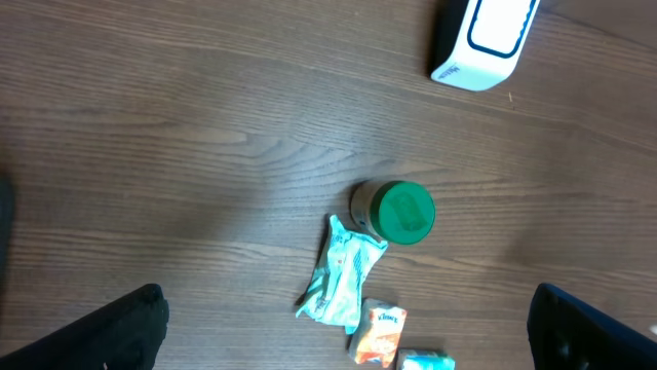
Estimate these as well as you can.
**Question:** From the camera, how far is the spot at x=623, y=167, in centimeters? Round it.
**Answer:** Maybe 54 centimeters.

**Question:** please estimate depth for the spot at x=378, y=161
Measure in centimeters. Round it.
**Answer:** 42 centimeters from the camera.

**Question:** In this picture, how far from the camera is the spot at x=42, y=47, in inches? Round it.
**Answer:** It's roughly 13 inches from the lens.

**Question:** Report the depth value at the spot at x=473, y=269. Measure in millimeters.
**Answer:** Roughly 467 millimeters from the viewpoint.

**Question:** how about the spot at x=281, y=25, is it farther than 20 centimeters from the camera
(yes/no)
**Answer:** yes

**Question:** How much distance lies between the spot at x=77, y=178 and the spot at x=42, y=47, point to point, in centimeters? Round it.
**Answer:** roughly 13 centimeters

